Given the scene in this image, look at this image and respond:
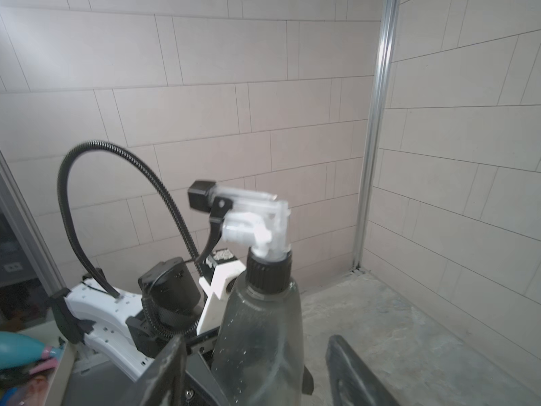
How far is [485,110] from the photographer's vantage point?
57.1 centimetres

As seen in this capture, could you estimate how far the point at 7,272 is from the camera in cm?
135.8

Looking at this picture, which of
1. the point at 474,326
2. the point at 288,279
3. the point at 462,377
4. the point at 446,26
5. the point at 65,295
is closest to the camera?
the point at 288,279

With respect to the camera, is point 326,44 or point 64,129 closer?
point 64,129

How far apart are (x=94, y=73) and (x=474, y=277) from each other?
104.7 centimetres

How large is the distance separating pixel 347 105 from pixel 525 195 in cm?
47.2

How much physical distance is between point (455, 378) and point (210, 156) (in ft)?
2.686

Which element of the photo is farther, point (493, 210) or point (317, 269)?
point (317, 269)

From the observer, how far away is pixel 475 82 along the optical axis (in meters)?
0.577

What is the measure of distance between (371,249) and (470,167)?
1.443 ft

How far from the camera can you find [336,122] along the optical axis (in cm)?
76.7

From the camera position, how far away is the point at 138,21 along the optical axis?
494mm

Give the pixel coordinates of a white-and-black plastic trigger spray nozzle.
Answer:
[243,218]

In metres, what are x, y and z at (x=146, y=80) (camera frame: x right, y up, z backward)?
(-0.292, 0.267, -0.527)

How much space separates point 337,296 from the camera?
81.7 cm

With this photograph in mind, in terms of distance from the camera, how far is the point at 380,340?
662mm

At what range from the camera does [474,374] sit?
57.5cm

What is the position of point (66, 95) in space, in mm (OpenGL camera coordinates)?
(-441, 217, -475)
